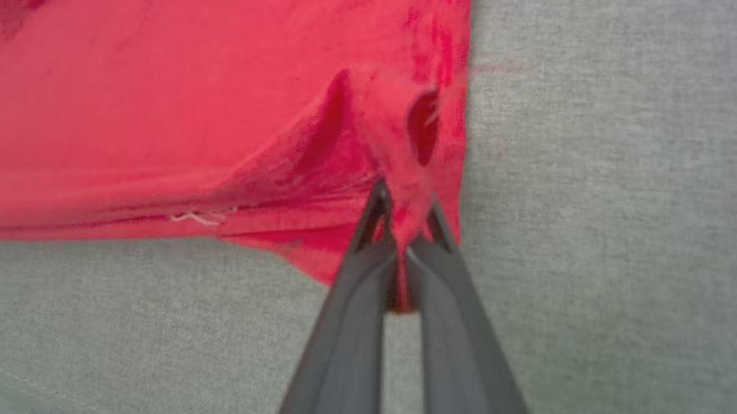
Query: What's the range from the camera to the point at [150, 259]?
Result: 6.8 in
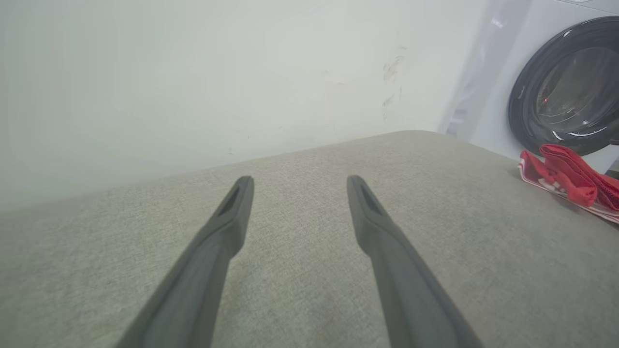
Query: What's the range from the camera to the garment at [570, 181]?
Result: 11.6 in
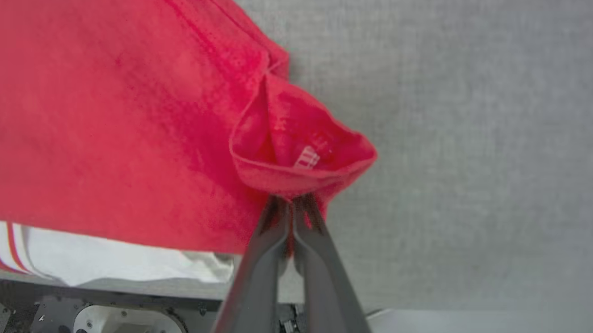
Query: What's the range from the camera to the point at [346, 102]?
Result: 5.3 in
